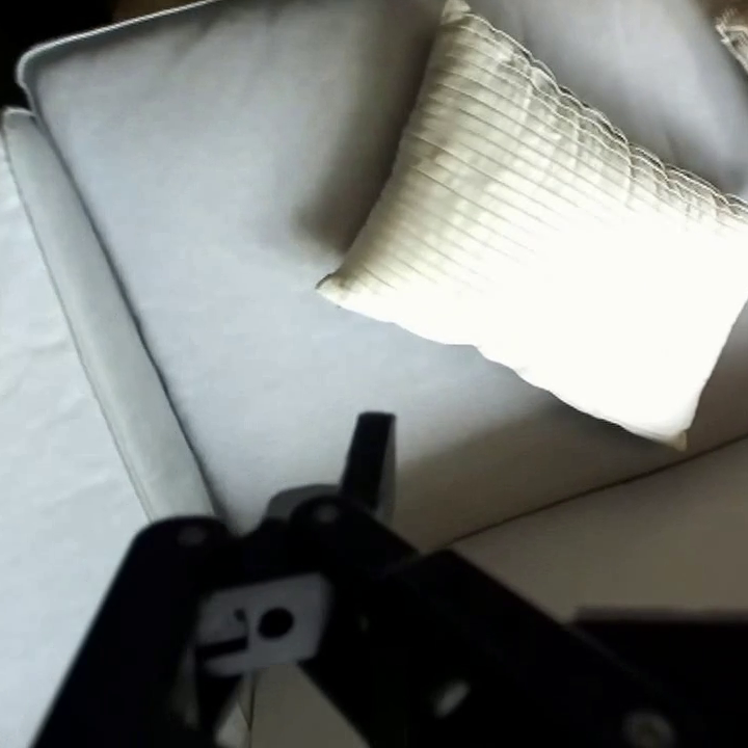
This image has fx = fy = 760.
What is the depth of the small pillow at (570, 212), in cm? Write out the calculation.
True size ≈ 24.1 cm
Endpoints: (502, 363), (610, 126)
Apparent size = √((610 - 502)² + (363 - 126)²) = 260 px
Distance = focal length · true size / apparent size = 760 · 24.1 / 260 = 70.4 cm
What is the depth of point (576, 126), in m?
0.679
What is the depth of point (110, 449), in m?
0.681
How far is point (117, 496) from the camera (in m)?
0.688
